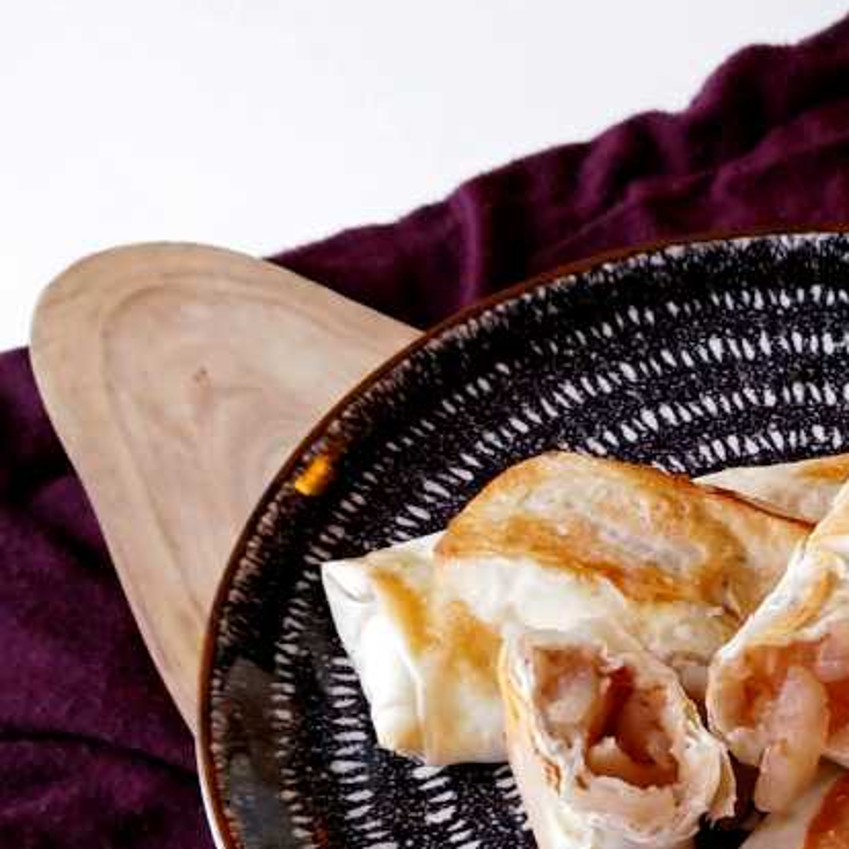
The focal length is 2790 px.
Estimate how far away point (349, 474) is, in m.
0.61
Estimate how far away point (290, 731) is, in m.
0.57
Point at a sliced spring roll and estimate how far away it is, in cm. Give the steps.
Location: (548, 585)
Edges: (351, 655), (798, 523)
Apparent span = √((798 - 351)² + (655 - 523)²) = 466 px
Real span ≈ 9.3 cm
Distance from the camera = focal length × real span / apparent span = 2790 × 9.3 / 466 = 55.7 cm
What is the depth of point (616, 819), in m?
0.52
